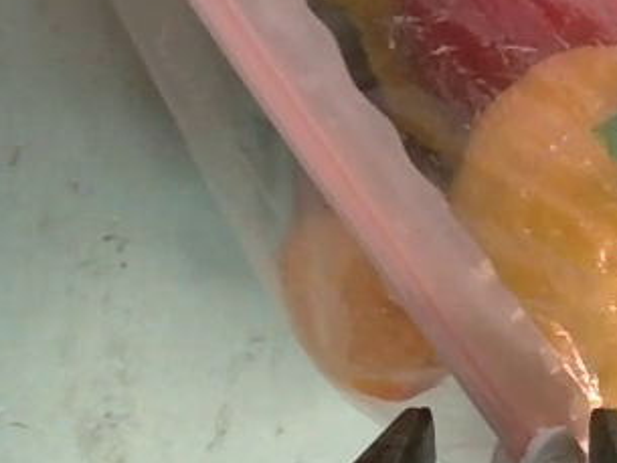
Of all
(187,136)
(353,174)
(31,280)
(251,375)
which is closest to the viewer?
(353,174)

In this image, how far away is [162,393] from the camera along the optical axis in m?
0.20

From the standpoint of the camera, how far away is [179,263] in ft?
0.67

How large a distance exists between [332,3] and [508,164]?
3.8 cm

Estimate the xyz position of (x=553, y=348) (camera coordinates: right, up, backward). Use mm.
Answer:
(39, -18, -133)

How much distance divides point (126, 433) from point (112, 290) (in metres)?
0.03

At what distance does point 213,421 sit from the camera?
0.22 meters

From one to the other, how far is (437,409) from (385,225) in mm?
38

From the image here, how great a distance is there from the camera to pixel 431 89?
0.14 meters

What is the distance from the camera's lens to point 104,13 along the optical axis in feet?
0.60

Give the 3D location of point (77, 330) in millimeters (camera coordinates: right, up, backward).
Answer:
(-42, -20, -180)

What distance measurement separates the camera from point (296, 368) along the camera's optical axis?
0.813 ft

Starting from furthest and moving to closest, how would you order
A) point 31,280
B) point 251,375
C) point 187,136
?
point 251,375 → point 187,136 → point 31,280

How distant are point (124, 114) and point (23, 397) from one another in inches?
2.29

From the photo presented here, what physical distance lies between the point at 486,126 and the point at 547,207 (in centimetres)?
1.7

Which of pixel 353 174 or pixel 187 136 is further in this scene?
pixel 187 136

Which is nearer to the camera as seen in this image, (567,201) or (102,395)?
(567,201)

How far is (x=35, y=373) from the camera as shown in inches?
6.75

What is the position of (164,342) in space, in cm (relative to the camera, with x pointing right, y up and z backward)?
(-3.0, -2.5, -20.2)

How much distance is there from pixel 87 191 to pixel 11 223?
0.060 feet

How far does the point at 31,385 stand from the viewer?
17.1 cm

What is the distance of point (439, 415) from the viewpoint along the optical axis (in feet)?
0.48
